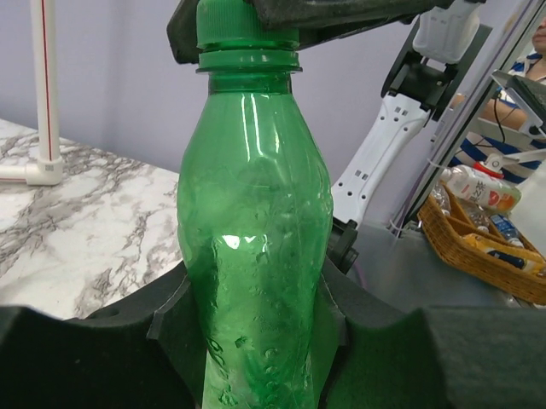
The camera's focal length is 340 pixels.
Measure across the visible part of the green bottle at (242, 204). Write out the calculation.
Real size ≈ 4.9 cm
Endpoints: (177, 204), (332, 204)
Apparent size = 332 − 177 = 155 px
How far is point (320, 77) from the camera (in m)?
0.640
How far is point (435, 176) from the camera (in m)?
0.687
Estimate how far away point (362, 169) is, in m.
0.444
